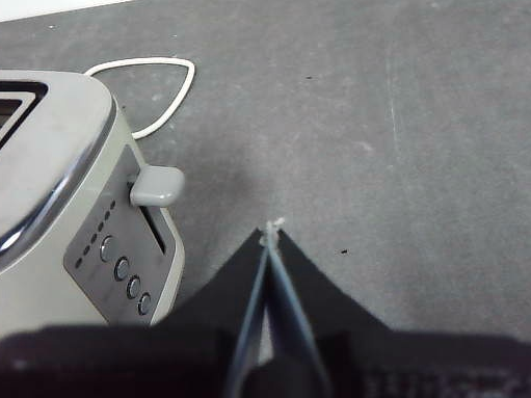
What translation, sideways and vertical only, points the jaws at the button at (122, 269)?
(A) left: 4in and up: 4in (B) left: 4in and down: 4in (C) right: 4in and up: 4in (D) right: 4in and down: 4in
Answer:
B
